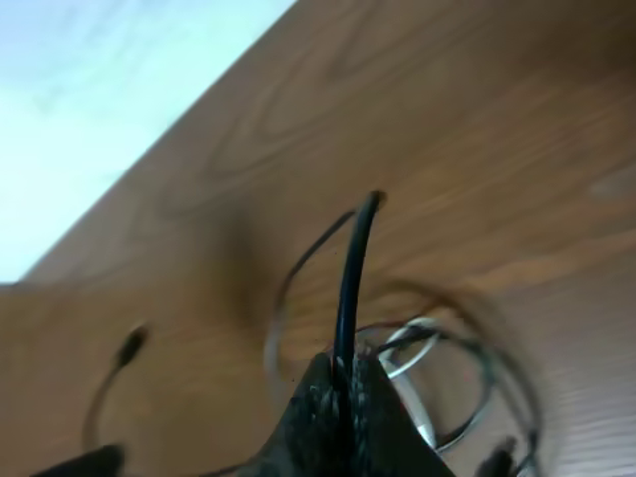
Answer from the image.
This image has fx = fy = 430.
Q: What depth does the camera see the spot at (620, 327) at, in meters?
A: Depth: 0.252 meters.
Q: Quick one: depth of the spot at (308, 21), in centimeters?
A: Roughly 43.5 centimeters from the viewpoint.
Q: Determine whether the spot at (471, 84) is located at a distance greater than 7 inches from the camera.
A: Yes.
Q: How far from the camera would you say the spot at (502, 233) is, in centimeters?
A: The depth is 30.1 centimeters.
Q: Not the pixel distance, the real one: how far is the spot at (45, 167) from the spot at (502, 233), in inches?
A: Around 23.5 inches, point to point.
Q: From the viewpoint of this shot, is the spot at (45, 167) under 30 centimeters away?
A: No.
